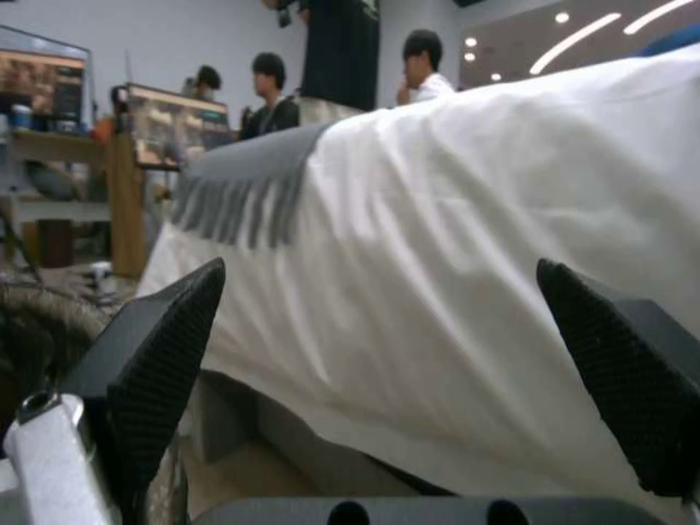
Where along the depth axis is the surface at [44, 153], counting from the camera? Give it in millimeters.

2073

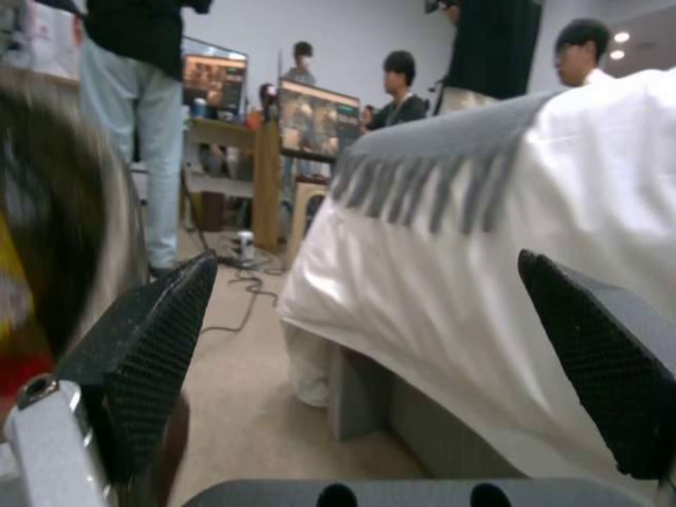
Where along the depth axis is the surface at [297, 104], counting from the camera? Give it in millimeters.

1853

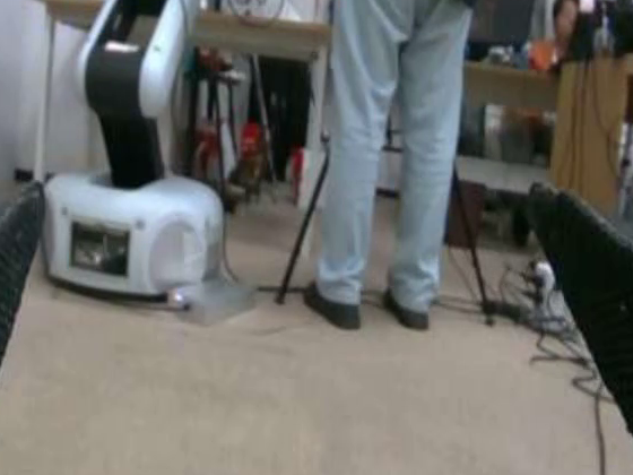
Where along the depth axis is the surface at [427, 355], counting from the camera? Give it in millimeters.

1386

